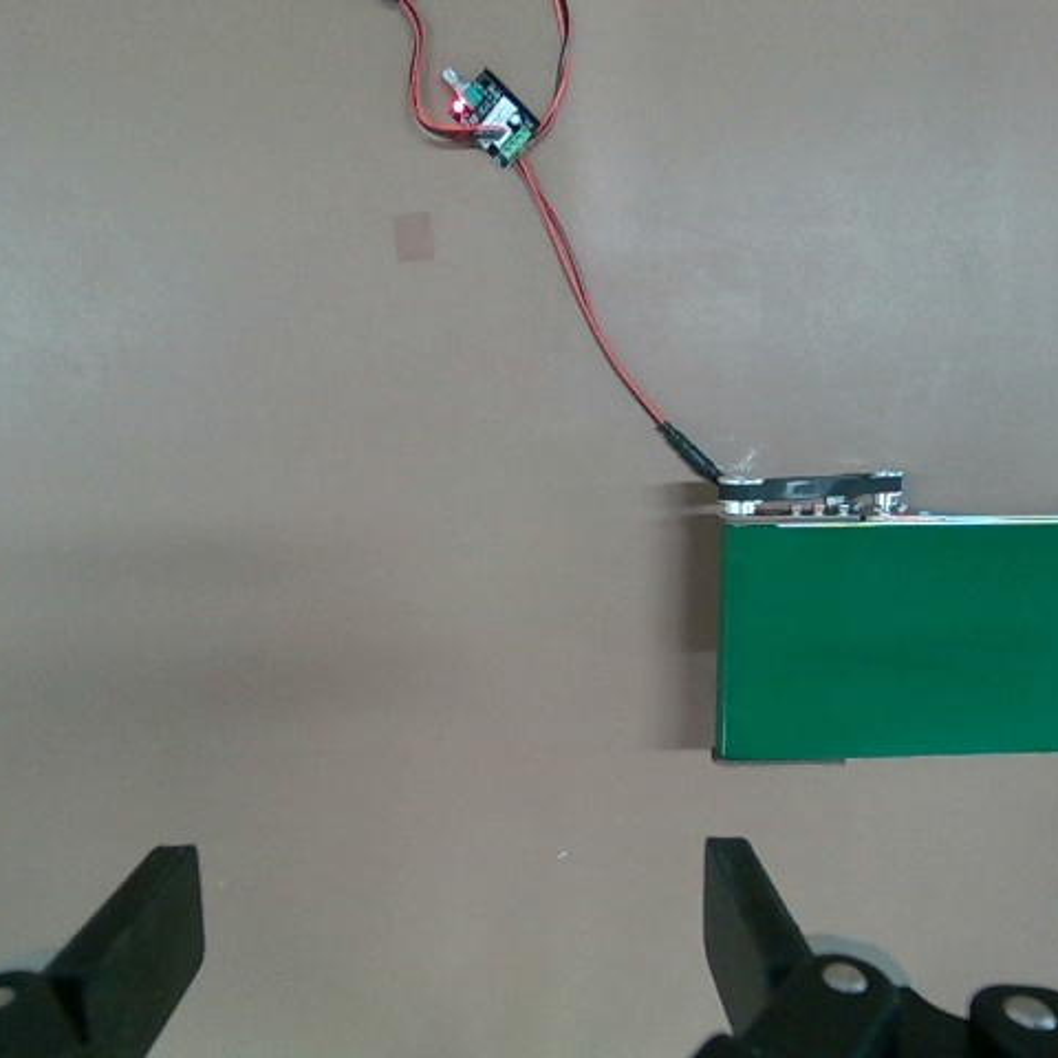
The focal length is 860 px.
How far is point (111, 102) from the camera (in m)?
0.52
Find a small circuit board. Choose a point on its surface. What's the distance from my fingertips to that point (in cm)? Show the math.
Where the fingertips would meet: at (457, 861), depth ~ 16.4 cm
Small circuit board: at (483, 100), depth ~ 51.8 cm
Ahead = object depth - fingertip depth = 51.8 - 16.4 = 35.4 cm
Right of the fingertips ~ -0.7 cm
Down from the fingertips ~ -33.0 cm
Straight-line distance = sqrt(ahead**2 + right**2 + down**2) = sqrt(35.4**2 + (-0.7)**2 + (-33.0)**2) = 48.4 cm
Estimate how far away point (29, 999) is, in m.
0.10
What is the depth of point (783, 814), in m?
0.61
